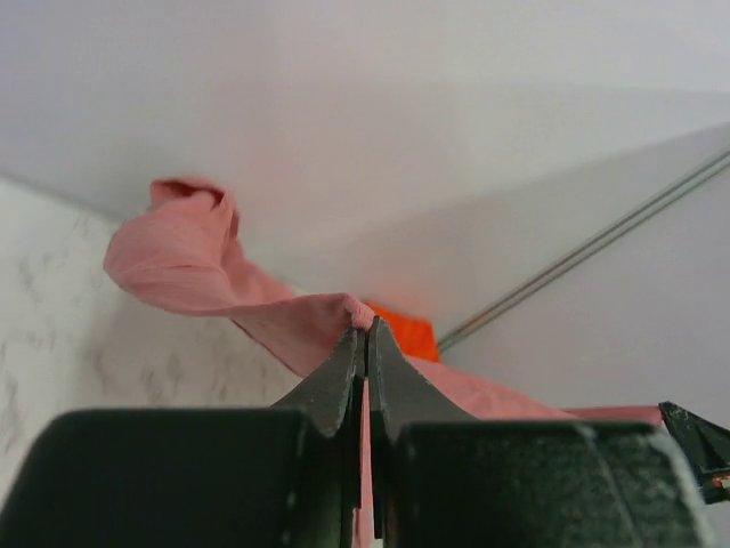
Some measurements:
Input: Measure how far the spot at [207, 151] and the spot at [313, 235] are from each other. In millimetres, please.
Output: 250 mm
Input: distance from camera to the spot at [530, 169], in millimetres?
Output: 816 mm
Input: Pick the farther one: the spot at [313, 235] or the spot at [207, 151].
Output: the spot at [313, 235]
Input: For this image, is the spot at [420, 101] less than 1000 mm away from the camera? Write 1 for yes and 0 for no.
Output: 1
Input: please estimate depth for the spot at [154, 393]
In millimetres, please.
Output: 612 mm
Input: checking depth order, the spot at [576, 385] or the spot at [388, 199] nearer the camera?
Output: the spot at [388, 199]
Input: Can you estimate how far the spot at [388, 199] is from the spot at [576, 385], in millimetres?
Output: 569 mm
